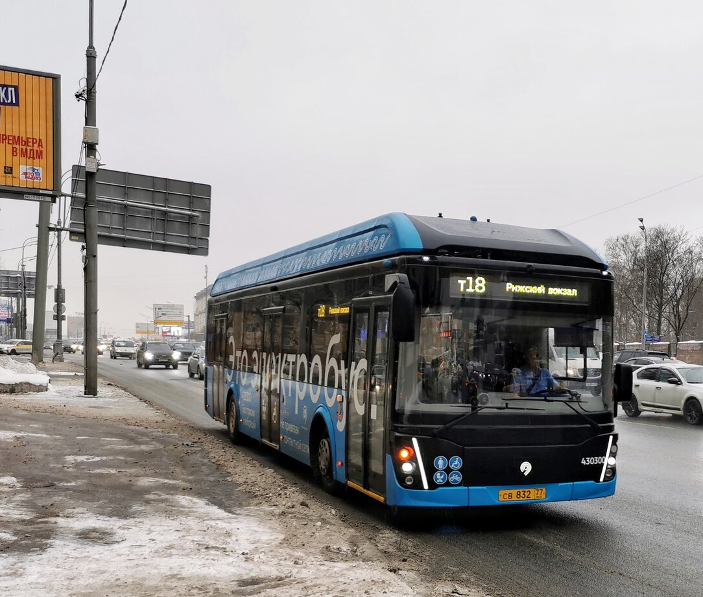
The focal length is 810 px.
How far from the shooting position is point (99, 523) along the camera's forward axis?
735 cm

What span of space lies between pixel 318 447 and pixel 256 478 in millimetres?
1048

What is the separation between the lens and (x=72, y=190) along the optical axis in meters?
30.4

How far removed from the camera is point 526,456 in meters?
7.50

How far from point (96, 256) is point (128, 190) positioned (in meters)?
9.67

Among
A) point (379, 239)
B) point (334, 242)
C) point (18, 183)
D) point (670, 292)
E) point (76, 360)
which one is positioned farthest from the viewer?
point (670, 292)

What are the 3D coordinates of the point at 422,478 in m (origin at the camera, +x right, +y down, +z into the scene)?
(0.63, 1.60, 7.25)

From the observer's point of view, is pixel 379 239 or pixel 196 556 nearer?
pixel 196 556

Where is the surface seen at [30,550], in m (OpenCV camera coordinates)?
(-2.51, 1.97, 6.32)

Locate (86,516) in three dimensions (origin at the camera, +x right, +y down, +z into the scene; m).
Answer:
(-2.49, 2.06, 7.60)

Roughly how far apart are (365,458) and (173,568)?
8.51 feet

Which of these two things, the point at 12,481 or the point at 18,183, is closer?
the point at 12,481

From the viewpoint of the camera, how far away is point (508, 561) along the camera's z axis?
6.68 m

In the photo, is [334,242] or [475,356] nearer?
[475,356]

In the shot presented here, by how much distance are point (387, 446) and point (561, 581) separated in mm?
1989

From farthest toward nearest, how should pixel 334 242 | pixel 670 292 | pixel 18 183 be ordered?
pixel 670 292 → pixel 18 183 → pixel 334 242

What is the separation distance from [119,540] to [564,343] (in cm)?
440

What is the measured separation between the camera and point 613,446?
793cm

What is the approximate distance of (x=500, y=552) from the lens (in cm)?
700

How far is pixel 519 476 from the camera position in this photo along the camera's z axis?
7.51m

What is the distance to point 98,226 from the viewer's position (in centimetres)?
3079

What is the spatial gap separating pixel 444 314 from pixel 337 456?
7.70 ft

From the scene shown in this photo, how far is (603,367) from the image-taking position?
8.00 meters
